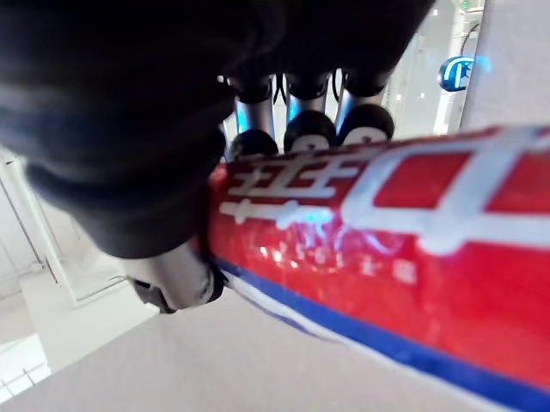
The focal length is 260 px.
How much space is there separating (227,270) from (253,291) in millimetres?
13

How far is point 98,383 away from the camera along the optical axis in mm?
667

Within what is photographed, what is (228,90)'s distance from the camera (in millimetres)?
62

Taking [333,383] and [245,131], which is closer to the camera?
[245,131]

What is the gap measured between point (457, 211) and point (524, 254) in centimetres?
1.1

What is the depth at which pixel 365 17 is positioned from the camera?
0.212 ft

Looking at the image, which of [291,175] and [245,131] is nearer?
[291,175]

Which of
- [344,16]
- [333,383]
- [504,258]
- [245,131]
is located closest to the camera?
[504,258]

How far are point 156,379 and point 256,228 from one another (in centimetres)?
74.4

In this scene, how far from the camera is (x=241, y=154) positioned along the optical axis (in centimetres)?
11.8

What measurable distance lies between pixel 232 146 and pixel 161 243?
0.212ft

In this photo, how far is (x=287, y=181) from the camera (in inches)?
2.77

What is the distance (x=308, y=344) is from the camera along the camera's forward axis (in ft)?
1.961

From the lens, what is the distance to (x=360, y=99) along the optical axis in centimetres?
11.0

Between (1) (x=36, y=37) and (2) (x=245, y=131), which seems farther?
(2) (x=245, y=131)

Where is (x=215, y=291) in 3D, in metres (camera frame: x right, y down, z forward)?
(-0.020, 0.029, 0.099)

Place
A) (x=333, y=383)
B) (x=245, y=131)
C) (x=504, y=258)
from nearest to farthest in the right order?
(x=504, y=258)
(x=245, y=131)
(x=333, y=383)

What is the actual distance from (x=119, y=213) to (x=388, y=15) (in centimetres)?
8.3

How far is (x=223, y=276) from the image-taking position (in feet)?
0.313

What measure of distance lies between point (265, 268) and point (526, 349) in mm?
50

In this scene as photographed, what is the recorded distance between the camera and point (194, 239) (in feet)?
0.268

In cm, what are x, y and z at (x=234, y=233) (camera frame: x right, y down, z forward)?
(-1.0, 0.5, 7.7)

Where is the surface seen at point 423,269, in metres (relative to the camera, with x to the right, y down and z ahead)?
(0.027, 0.009, 0.045)
